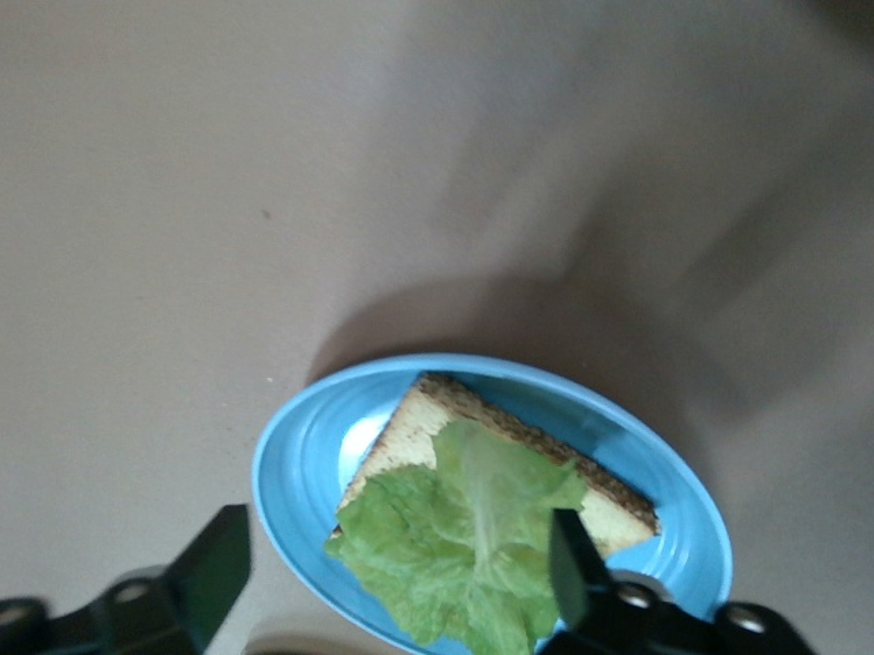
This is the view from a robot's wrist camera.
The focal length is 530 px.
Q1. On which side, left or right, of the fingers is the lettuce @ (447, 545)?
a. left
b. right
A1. b

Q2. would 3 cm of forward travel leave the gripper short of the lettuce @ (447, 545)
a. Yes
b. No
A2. a

